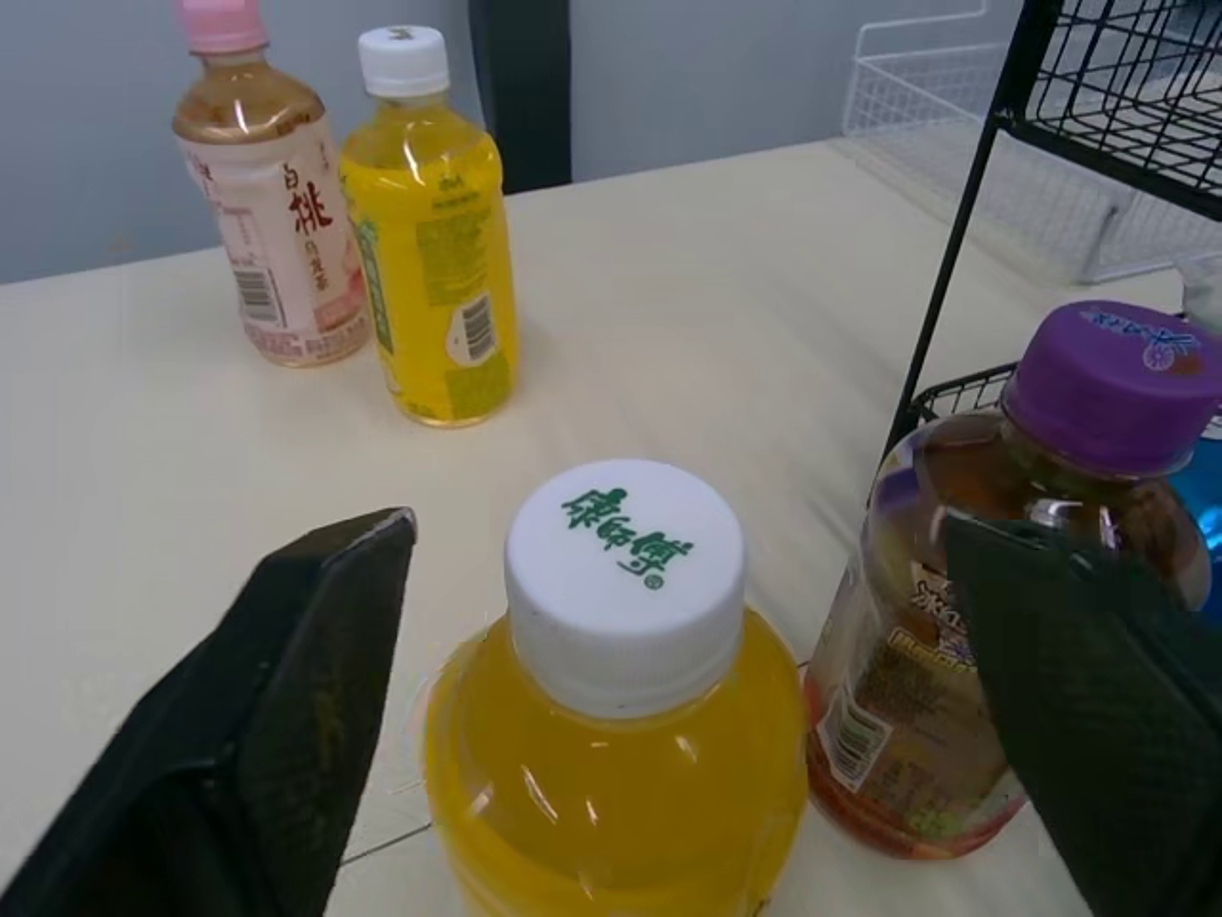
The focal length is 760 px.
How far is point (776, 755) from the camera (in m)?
0.115
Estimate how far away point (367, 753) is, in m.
0.079
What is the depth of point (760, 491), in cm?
31.6
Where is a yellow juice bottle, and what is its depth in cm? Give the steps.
Position in the image: (422, 170)
Edge pixels: (355, 233), (505, 218)
Size in pixels = √((505 - 355)² + (233 - 218)²) = 151 px
True size ≈ 5.7 cm
Distance = focal length · true size / size in pixels = 760 · 5.7 / 151 = 28.7 cm
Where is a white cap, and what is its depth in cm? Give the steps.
Position in the image: (625, 553)
Edge pixels: (625, 461), (625, 717)
Size in pixels = 717 - 461 = 256 px
True size ≈ 3.4 cm
Distance = focal length · true size / size in pixels = 760 · 3.4 / 256 = 10.1 cm
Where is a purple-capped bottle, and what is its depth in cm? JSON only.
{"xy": [1114, 392], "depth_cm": 11.8}
